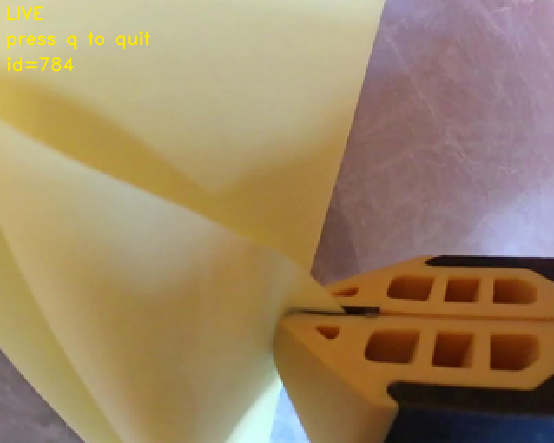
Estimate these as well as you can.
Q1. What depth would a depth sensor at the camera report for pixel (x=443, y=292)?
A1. 9.5 cm

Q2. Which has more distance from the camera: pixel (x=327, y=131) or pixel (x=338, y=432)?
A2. Pixel (x=327, y=131)

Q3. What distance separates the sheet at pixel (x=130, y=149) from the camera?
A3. 8.6 cm

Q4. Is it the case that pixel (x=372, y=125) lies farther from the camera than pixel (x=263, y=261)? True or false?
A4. True

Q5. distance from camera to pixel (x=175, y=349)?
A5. 9.4 cm

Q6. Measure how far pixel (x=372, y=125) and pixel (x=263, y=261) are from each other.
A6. 5.3 cm

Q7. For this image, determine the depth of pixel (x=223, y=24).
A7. 9.4 cm

